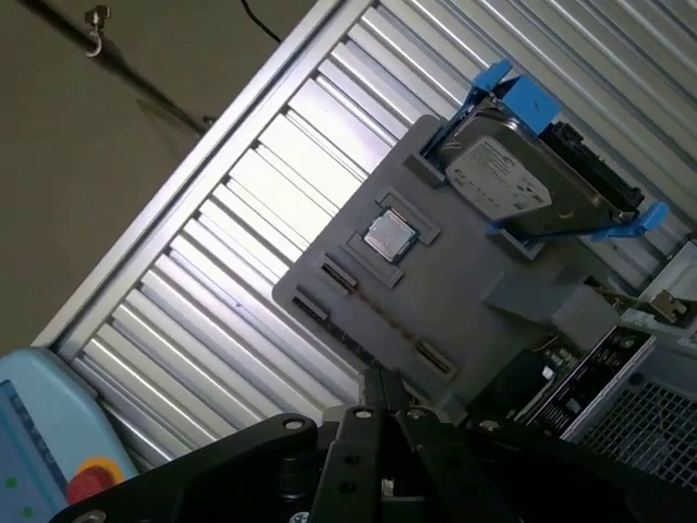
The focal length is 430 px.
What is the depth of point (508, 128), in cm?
22.5
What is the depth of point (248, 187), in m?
0.370
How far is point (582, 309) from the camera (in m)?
0.233
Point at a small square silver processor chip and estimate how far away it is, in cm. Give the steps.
Position in the image: (390, 236)
Edges: (374, 221), (406, 251)
Span in pixels = √((406 − 374)² + (251 − 221)²) = 44 px
Physical span ≈ 3.6 cm
Distance from the camera = focal length × physical span / span in pixels = 430 × 3.6 / 44 = 35.2 cm
